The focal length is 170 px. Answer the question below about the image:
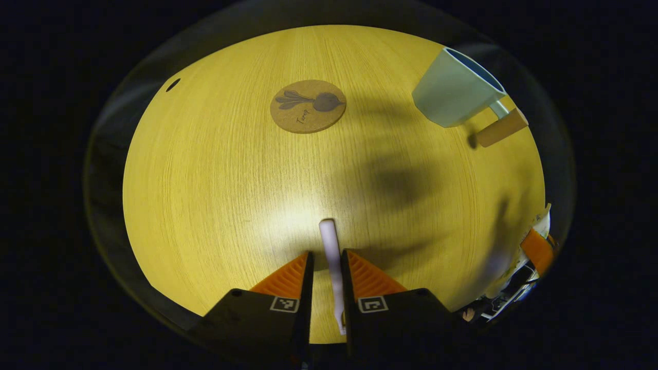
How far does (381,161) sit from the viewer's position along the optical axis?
5.45 inches

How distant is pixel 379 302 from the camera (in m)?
0.061

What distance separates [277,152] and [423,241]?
0.551 ft

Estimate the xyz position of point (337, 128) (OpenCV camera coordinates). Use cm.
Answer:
(0.8, -6.2, 14.1)

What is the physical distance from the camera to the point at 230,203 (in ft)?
0.457

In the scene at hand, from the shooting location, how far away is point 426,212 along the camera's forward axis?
0.134 metres

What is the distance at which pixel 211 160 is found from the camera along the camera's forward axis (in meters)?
0.144

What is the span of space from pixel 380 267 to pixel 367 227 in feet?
0.159

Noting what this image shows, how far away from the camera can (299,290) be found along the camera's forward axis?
82mm

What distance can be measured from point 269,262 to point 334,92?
0.655 ft

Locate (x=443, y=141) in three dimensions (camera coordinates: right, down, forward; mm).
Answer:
(123, -58, 138)

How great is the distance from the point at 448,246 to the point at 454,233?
0.017 metres

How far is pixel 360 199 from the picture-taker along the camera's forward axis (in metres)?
0.137

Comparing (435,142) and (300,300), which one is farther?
(435,142)

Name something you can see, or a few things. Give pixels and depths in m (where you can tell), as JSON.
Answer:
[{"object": "pale green cup", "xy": [452, 93]}, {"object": "pale toothbrush", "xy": [329, 234], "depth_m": 0.130}, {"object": "round cork coaster", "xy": [308, 106], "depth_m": 0.139}]

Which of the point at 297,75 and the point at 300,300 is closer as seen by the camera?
the point at 300,300

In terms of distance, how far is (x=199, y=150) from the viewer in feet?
0.477

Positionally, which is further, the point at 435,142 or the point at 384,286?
the point at 435,142
